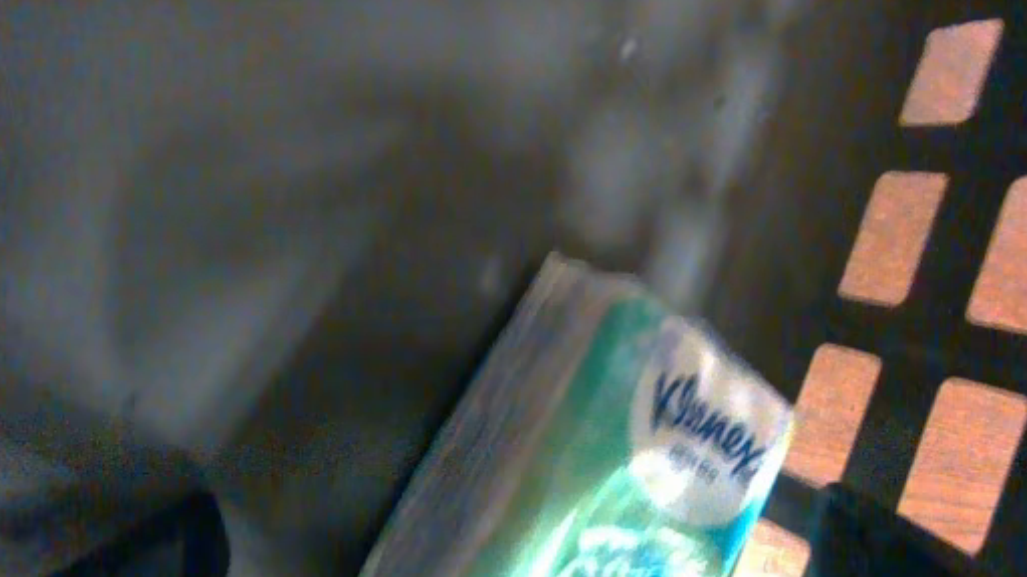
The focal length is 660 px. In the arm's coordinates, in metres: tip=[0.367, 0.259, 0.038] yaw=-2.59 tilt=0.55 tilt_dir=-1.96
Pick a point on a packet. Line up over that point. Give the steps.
Packet: pixel (557, 545)
Spot straight below the gripper: (514, 524)
Gap right in the image ≈ 0.003 m
Gap up in the image ≈ -0.001 m
Image right, in the arm's axes = (cos(yaw), sin(yaw)) = (cos(-2.59), sin(-2.59)) = (-0.852, -0.524)
Image up, in the arm's axes = (-sin(yaw), cos(yaw)) = (0.524, -0.852)
Move = gap right * image right + gap up * image up = 0.003 * (-0.852, -0.524) + (-0.001) * (0.524, -0.852) = (-0.003, -0.001) m
New position = tip + move = (0.367, 0.259) + (-0.003, -0.001) = (0.364, 0.258) m
Distance to move = sqrt((-0.003)^2 + (-0.001)^2) = 0.003 m
Already lined up (within 0.02 m)? 0.003 < 0.02, so yes
